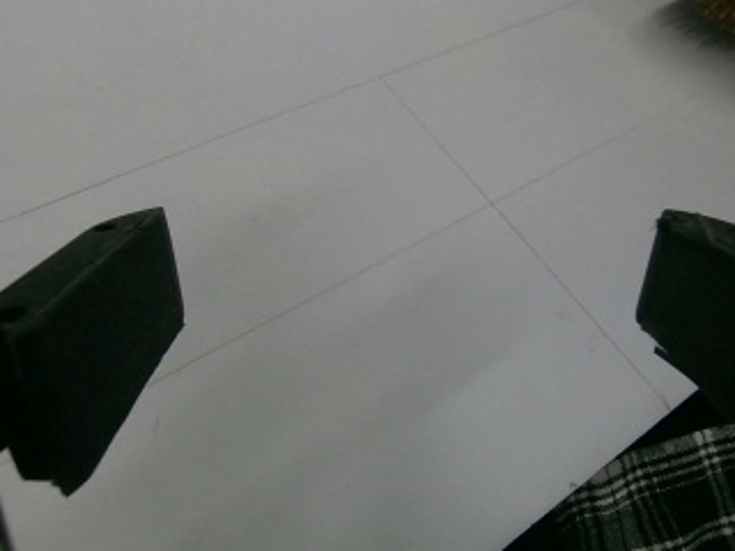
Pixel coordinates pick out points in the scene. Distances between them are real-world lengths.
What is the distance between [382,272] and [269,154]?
78 millimetres

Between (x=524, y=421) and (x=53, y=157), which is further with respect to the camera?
(x=53, y=157)

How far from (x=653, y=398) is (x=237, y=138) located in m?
0.205

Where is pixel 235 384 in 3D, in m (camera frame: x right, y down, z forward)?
(-0.047, 0.039, 0.177)

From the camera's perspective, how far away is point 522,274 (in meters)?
0.206

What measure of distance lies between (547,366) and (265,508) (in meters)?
0.112

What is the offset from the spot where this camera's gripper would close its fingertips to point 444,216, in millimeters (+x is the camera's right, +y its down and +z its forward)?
(27, -21, 110)

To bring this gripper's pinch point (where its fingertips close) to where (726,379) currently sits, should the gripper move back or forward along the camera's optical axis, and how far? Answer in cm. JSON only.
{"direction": "back", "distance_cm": 3.8}

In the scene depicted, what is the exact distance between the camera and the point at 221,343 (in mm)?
184

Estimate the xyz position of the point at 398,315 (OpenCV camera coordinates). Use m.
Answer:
(0.012, 0.016, 0.194)

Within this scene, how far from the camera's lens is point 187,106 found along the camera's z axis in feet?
0.785

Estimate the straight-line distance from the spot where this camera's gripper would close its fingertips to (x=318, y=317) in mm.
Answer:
90

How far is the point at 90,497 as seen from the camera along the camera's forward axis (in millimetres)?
157

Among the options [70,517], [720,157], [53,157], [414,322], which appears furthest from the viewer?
[720,157]

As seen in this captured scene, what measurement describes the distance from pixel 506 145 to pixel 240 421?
0.565 ft

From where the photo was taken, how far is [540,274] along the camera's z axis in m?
0.206

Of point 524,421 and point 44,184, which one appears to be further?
point 44,184

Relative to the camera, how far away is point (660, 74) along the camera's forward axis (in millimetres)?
272

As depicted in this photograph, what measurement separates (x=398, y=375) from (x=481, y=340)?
35mm

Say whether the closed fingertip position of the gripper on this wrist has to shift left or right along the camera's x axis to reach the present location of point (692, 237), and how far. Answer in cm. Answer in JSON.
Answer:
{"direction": "right", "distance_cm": 4.2}

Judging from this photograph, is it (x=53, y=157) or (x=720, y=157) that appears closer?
(x=53, y=157)

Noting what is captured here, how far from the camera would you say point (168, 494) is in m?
0.158

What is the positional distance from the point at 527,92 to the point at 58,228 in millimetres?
229

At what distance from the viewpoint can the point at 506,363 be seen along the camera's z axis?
0.612ft

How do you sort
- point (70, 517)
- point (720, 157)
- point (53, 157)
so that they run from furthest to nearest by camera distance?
point (720, 157) → point (53, 157) → point (70, 517)

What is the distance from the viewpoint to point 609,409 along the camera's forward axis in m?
0.180

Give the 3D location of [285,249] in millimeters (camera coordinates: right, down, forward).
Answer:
(-33, -11, 205)
